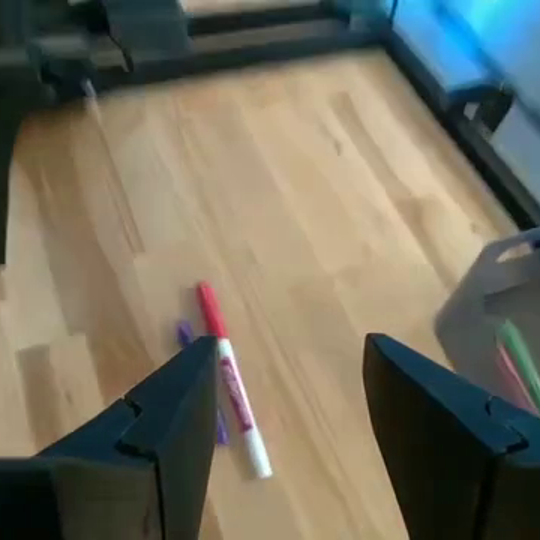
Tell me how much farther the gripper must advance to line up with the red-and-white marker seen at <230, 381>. 6.7 in.
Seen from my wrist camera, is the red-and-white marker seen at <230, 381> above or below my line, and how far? 4.7 in down.
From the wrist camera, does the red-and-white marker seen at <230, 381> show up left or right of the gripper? Left.
